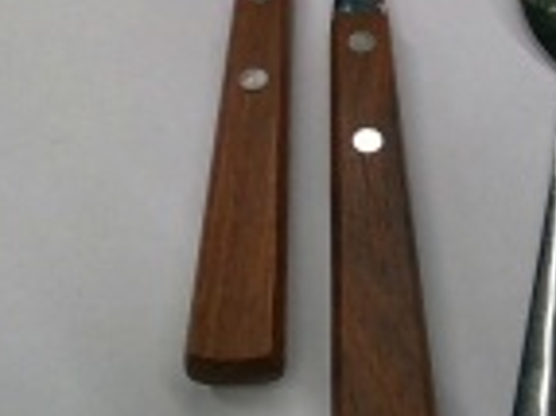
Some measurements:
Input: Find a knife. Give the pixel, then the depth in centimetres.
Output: (243, 173), 15.7 centimeters
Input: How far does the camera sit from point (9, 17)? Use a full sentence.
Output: From the viewpoint of this photo, point (9, 17) is 20.2 centimeters away.
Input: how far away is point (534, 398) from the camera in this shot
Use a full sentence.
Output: Looking through the camera, point (534, 398) is about 14.1 centimeters away.
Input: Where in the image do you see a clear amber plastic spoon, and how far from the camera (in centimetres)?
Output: I can't see the clear amber plastic spoon here.
